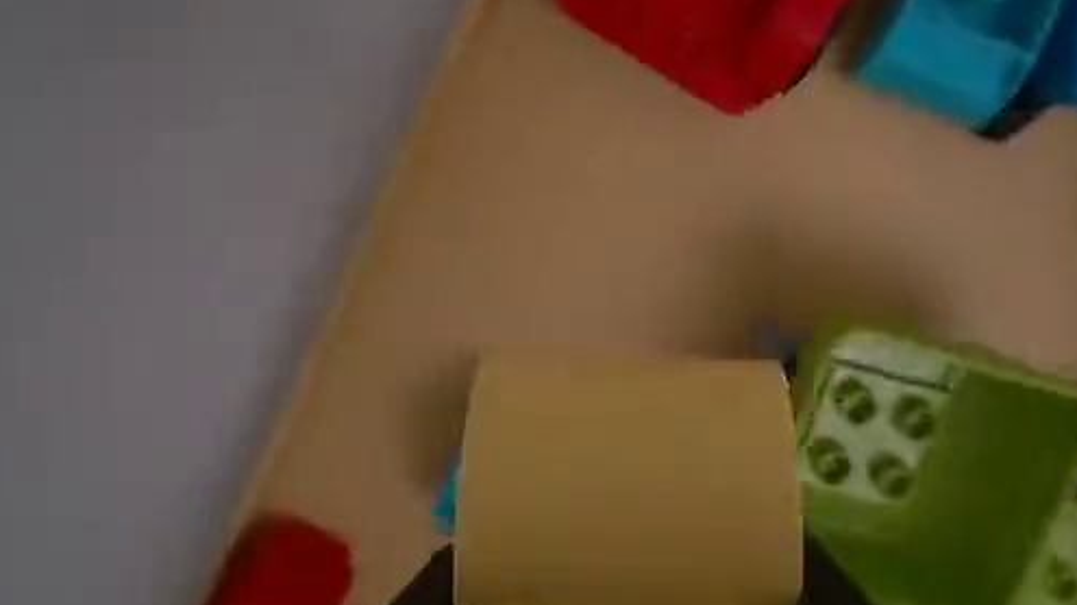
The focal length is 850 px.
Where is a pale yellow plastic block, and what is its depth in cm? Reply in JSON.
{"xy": [632, 523], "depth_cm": 8.1}
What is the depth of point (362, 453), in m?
0.22
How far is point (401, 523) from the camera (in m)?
0.23
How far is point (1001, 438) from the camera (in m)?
0.19
